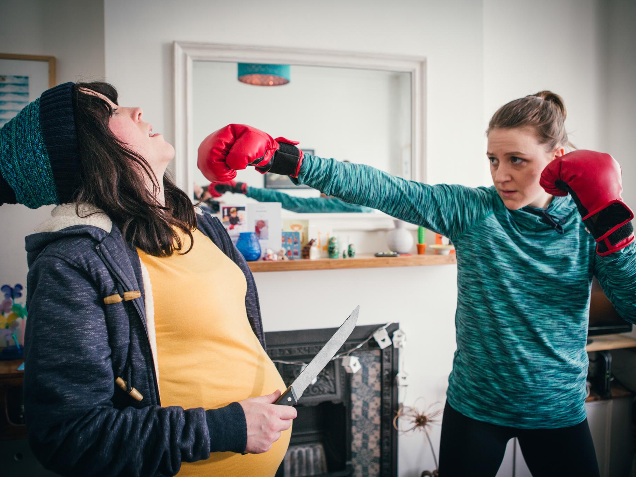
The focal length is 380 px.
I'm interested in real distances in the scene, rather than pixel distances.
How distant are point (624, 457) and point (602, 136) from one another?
1.82m

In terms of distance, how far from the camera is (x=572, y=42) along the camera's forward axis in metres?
2.22

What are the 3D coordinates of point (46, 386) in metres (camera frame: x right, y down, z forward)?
(-0.44, 0.24, 0.61)

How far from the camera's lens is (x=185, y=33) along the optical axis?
161 centimetres

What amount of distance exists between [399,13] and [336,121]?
1.93ft

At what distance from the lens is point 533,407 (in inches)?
39.5

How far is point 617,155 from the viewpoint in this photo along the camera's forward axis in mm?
2206

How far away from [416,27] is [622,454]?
250 cm

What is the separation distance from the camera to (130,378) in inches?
28.5

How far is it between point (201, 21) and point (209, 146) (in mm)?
1021

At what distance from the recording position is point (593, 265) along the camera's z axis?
102 centimetres

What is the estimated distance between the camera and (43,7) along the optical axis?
5.79 ft

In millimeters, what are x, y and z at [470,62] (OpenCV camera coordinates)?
(751, -871, 1869)

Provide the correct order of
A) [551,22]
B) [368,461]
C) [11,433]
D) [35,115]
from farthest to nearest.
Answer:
[551,22] → [368,461] → [11,433] → [35,115]

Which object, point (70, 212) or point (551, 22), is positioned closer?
point (70, 212)

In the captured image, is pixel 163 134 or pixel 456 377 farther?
pixel 163 134

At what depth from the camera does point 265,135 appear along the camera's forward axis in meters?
0.92

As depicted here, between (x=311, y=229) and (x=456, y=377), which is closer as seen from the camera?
(x=456, y=377)

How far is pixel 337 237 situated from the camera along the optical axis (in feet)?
5.99

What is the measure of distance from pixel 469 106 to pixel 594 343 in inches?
55.5

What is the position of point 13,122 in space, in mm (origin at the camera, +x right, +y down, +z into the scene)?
(-584, -222, 730)

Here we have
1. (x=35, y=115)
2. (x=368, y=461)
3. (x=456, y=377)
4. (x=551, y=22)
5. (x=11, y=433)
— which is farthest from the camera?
(x=551, y=22)

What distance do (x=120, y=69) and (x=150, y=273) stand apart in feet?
3.88
